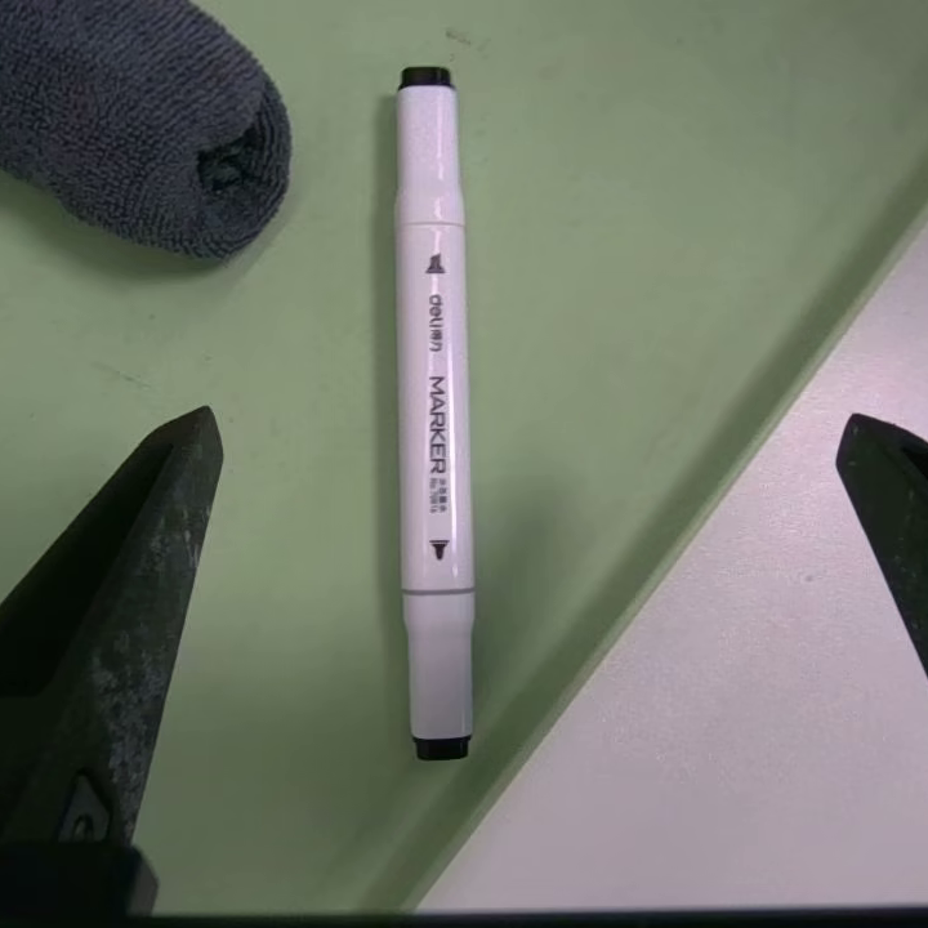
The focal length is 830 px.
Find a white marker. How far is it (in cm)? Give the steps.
Position in the image: (438, 549)
Opposite edges: (428, 67), (441, 758)
Size in the image = sqrt((441 - 428)^2 + (758 - 67)^2) = 691 px
Actual size: about 15.2 cm
Depth = focal length * actual size / size in the image = 830 * 15.2 / 691 = 18.3 cm
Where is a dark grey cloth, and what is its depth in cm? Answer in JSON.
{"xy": [106, 94], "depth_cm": 14.5}
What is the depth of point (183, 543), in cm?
10.7
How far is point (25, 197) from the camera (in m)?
0.19
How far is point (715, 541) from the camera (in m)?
0.20
